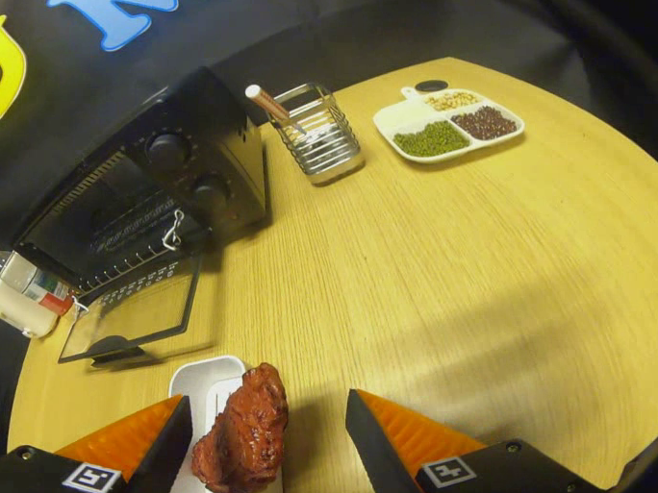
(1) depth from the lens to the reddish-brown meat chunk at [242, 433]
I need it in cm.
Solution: 11.3 centimeters
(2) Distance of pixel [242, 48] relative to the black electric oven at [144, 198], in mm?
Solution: 350 millimeters
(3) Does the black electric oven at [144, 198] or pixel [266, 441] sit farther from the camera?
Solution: The black electric oven at [144, 198]
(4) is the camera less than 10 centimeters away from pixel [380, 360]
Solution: No
